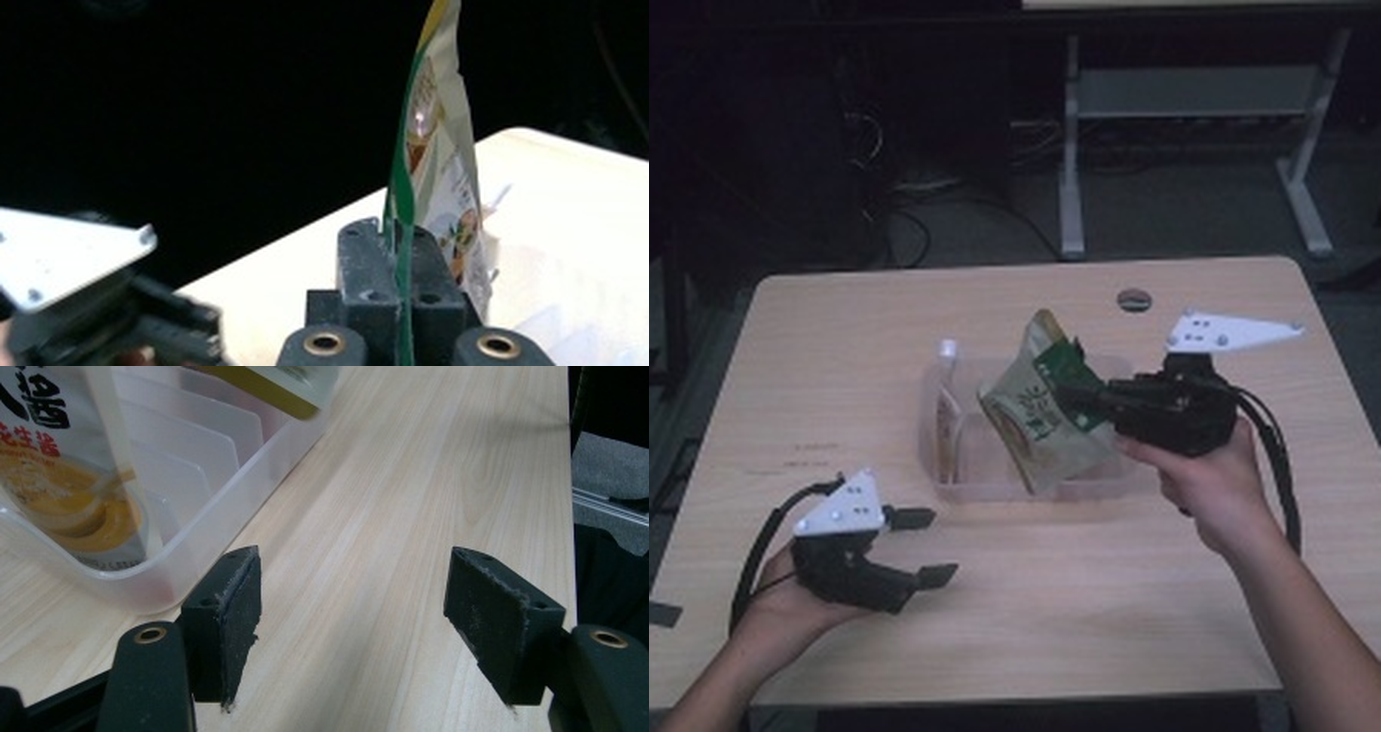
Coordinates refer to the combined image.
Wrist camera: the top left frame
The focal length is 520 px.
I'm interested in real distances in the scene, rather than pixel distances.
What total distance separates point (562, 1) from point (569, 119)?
1.059 feet

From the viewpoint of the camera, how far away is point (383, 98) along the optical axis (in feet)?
3.834

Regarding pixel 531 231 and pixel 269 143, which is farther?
pixel 269 143

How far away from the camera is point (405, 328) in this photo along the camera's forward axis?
0.242 feet

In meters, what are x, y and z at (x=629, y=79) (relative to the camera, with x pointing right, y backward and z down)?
(0.782, -1.335, -0.265)

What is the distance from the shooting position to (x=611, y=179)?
0.519 meters

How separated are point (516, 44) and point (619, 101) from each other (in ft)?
1.027

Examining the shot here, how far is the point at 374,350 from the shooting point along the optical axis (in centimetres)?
7.6

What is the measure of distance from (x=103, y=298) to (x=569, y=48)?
1.438 meters

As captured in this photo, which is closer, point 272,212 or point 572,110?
point 272,212

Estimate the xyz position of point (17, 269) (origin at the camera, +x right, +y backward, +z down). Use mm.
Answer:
(-136, -227, 39)

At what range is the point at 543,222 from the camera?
0.485 metres

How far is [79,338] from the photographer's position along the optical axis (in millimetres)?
260

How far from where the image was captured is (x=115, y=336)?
273mm

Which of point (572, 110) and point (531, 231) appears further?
point (572, 110)

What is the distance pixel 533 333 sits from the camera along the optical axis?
11.88 inches

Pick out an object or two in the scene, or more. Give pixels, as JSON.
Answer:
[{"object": "foil", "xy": [436, 115]}]

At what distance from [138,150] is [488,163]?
2.144 feet
